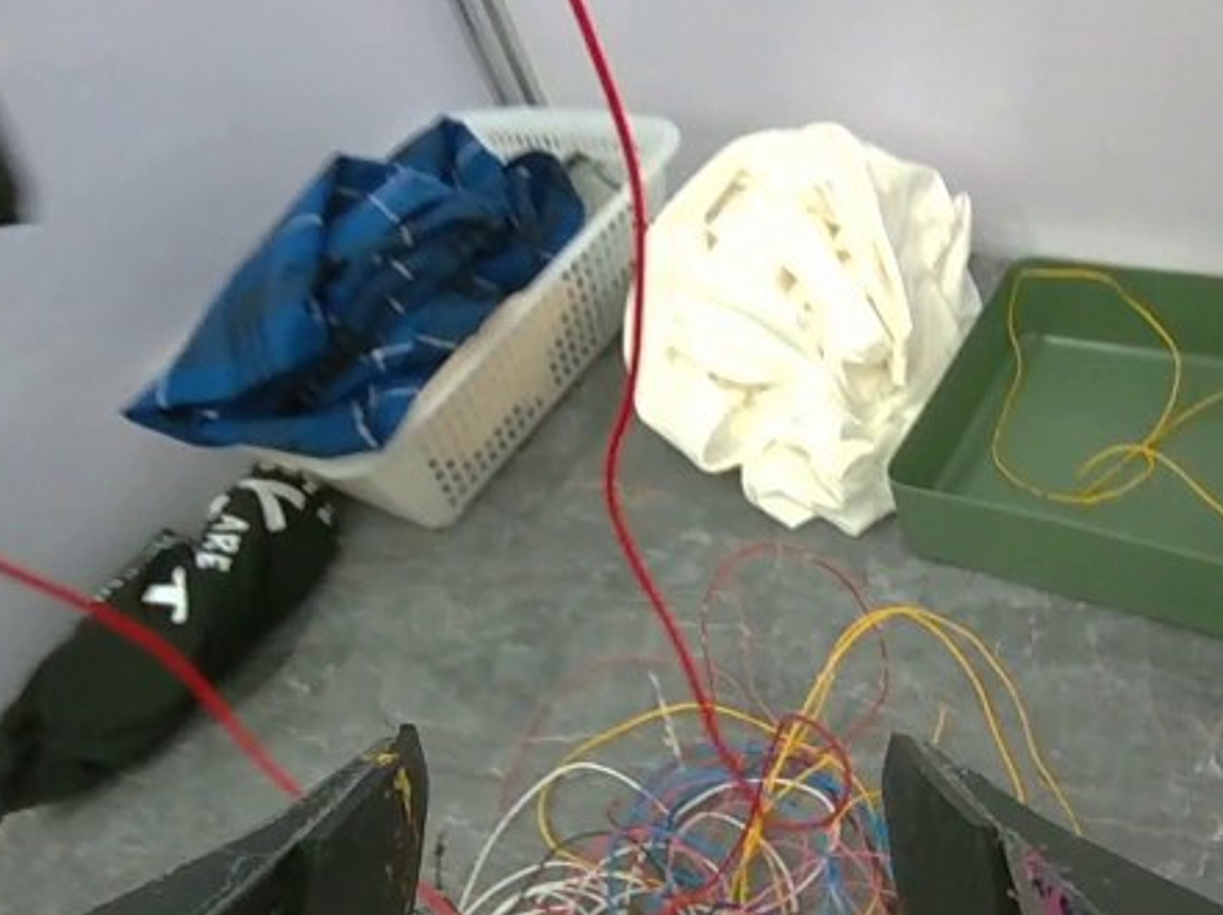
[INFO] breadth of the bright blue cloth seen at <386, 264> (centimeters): 11.8
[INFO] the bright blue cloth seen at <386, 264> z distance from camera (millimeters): 619
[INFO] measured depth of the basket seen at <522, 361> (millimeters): 699
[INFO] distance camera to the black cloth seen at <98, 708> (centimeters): 67.8
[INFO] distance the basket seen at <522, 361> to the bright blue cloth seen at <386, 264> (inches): 4.4
